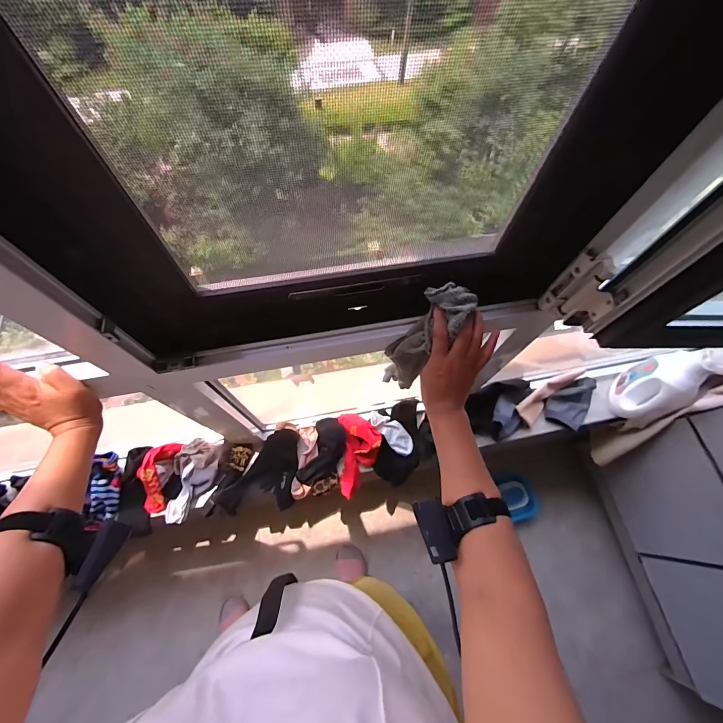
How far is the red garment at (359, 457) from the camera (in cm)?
92.8
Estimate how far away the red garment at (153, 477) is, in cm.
86.3
